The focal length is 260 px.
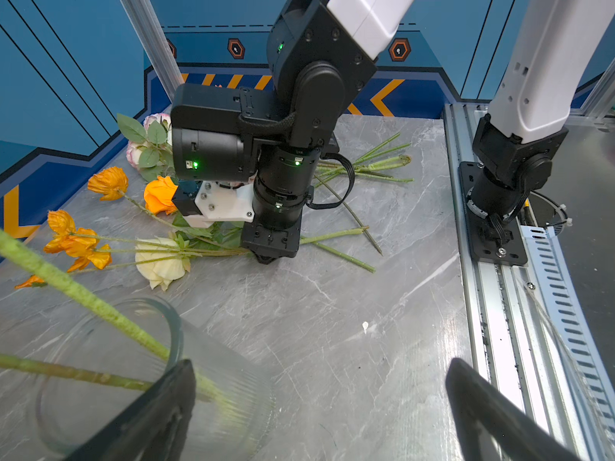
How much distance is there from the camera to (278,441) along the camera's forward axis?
267 mm

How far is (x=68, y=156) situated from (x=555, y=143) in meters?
0.82

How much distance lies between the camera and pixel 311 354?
12.22 inches

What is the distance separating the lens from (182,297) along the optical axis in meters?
0.37

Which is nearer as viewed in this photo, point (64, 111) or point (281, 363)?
point (281, 363)

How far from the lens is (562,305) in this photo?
0.31m

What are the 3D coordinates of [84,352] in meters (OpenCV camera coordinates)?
(-0.116, 0.059, 0.143)

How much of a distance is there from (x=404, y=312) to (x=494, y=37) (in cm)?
54.2

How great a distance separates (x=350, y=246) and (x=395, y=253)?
0.218 ft

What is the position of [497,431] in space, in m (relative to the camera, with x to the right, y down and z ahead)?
(0.051, 0.051, 0.068)

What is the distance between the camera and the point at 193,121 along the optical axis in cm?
19.7

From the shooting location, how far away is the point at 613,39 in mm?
451

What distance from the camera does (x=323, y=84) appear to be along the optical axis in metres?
0.18

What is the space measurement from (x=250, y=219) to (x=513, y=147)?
0.32 metres

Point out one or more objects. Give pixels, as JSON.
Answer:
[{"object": "clear vase", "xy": [173, 327]}]

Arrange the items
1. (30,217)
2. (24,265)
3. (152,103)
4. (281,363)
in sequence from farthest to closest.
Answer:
(152,103) → (30,217) → (281,363) → (24,265)

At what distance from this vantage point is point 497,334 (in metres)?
0.30

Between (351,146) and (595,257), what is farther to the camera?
(351,146)
